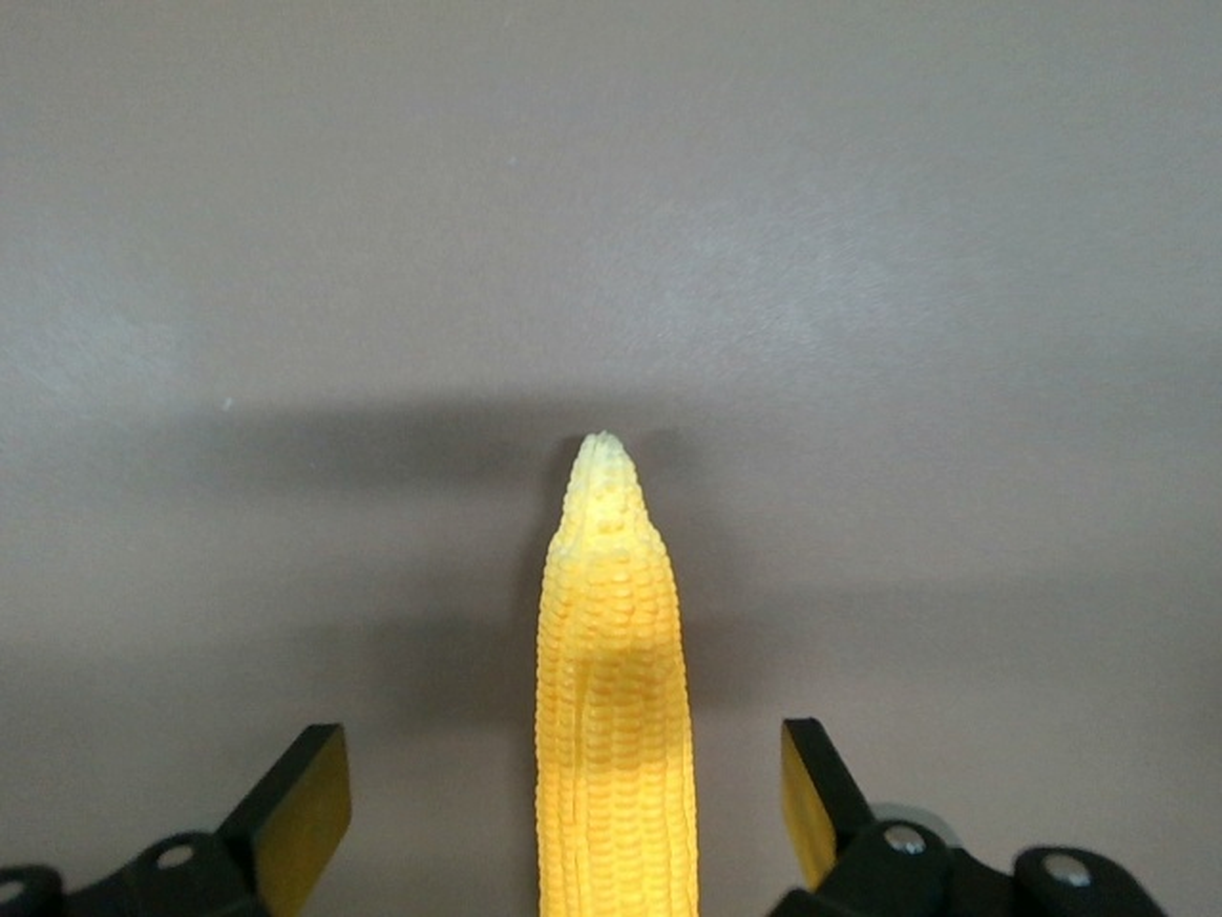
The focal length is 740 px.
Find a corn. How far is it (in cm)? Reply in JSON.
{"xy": [613, 717], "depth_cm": 20.3}
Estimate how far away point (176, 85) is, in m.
0.227
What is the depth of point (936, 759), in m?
0.249
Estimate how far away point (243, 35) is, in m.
0.225
